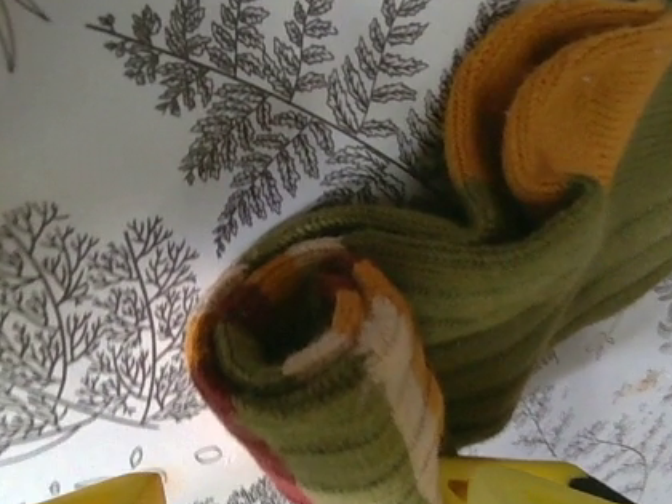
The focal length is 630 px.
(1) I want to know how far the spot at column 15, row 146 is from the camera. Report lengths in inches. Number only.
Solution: 3.0
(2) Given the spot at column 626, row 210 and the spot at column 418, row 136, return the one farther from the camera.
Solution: spot at column 626, row 210
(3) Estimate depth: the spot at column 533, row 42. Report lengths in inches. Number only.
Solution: 4.2
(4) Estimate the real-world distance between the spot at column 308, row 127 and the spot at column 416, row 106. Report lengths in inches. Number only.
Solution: 0.8
